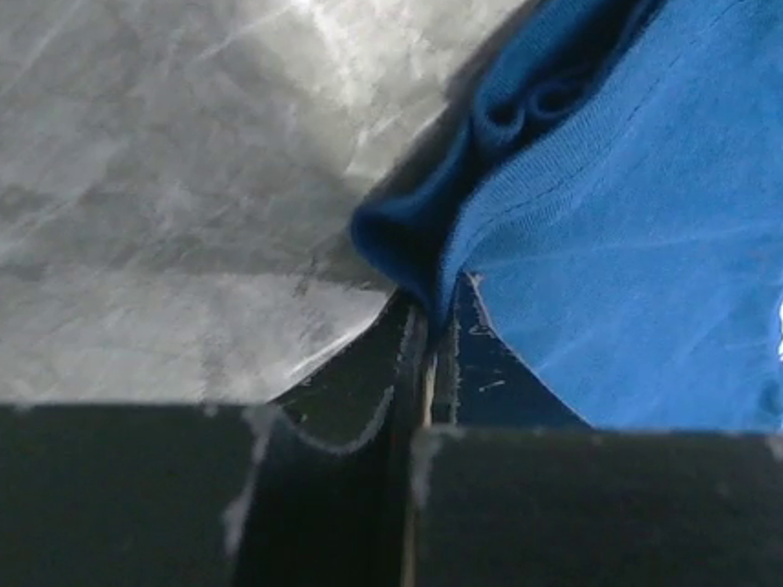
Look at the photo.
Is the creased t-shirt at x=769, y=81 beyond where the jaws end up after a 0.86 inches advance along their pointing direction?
yes
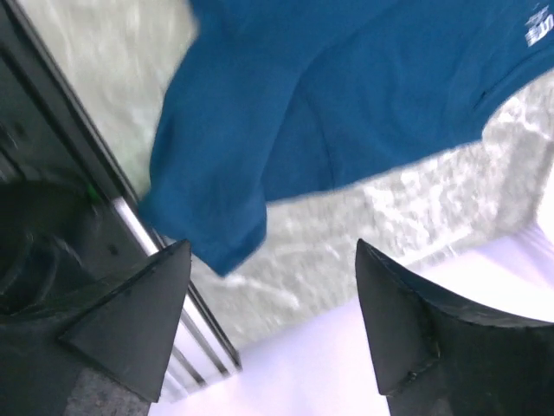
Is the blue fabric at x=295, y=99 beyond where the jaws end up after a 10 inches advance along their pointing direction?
no
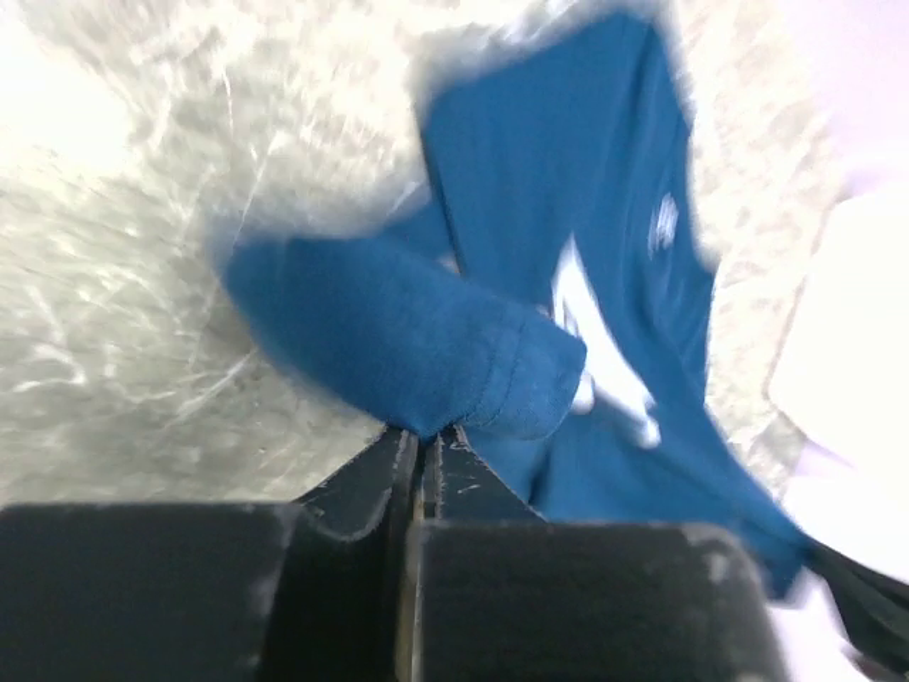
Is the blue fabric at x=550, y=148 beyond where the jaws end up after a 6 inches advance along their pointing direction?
yes
